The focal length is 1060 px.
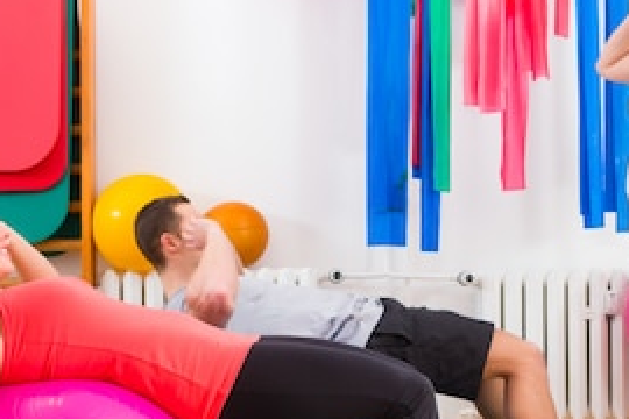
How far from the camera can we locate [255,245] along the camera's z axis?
357 cm

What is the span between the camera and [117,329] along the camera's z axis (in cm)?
173

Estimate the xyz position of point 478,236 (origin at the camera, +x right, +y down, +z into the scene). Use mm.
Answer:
(597, 99, 3872)

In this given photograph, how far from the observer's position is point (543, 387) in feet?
8.79

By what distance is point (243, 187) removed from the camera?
151 inches

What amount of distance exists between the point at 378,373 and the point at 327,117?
7.21 feet

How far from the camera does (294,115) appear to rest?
3.86 m

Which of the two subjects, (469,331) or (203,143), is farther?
(203,143)

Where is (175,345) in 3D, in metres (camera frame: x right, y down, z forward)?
(-0.23, 0.22, 1.74)

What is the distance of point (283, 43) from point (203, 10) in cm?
31

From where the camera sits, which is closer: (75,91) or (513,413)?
(513,413)

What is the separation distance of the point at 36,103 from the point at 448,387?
167 cm

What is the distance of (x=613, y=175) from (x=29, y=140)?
6.22 feet

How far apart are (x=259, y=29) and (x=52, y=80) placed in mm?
798

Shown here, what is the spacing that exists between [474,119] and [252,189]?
841 millimetres

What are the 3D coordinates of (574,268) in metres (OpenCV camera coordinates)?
(0.93, 0.21, 3.81)

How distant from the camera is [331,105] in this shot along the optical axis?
3.88m

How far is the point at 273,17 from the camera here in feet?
12.8

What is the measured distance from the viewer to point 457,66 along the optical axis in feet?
12.7

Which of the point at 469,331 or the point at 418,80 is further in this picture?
the point at 418,80

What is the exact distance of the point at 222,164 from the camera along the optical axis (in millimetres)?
3830
